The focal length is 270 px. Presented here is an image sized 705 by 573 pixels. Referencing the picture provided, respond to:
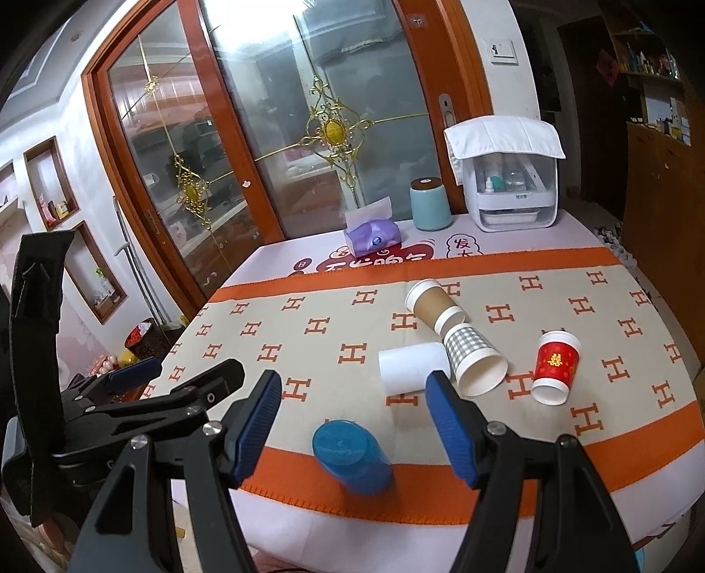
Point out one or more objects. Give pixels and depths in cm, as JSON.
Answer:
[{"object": "toppled blue cup", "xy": [353, 457], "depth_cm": 21.3}]

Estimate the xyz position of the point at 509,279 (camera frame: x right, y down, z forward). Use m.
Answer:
(0.312, -0.049, 0.474)

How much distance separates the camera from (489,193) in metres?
0.55

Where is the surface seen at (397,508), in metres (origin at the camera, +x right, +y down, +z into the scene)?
(0.050, 0.230, 0.236)

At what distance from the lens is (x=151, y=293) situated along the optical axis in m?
1.30

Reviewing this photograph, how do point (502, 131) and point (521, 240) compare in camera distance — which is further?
point (521, 240)

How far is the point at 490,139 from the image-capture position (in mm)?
469

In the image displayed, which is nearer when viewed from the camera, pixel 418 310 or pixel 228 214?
pixel 418 310

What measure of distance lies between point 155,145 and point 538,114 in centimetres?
150.1

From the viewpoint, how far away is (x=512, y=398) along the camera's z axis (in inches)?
11.66

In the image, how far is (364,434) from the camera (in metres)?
0.23

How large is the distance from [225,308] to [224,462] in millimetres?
703

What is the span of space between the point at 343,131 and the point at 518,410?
820 mm

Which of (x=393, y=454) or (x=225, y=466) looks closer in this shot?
(x=225, y=466)

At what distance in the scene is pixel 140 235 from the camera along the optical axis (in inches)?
41.18

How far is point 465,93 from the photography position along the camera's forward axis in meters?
0.53

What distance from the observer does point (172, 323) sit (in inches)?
56.36

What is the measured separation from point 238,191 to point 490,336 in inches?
40.14
